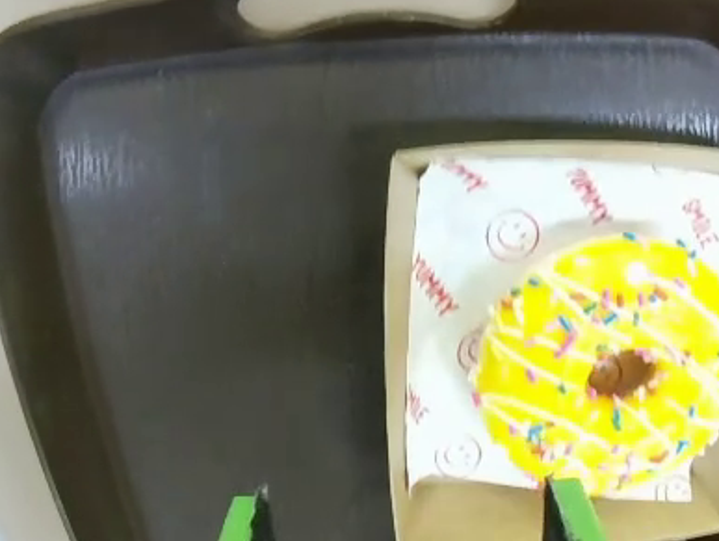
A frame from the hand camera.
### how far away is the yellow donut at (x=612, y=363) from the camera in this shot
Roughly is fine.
~210 mm

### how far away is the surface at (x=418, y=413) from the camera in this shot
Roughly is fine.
~241 mm

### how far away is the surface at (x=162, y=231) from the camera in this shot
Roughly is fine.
~237 mm

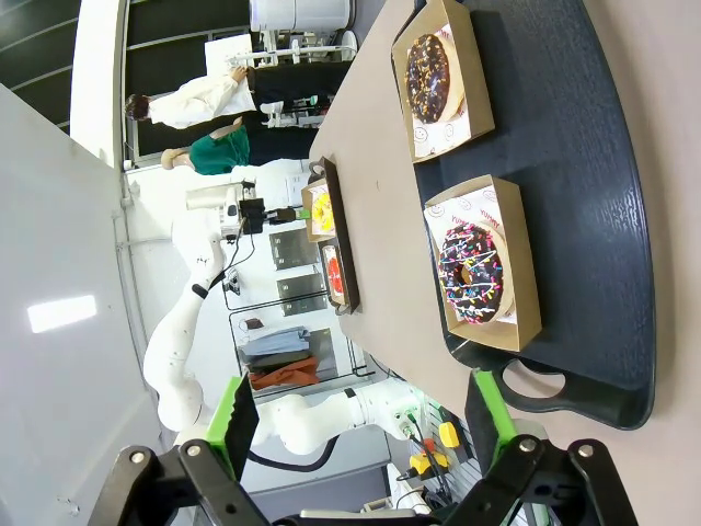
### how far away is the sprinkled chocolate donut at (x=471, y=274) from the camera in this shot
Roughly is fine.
~341 mm

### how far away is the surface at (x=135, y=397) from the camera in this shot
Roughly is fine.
~3405 mm

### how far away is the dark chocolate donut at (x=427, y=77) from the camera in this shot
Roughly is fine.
~347 mm

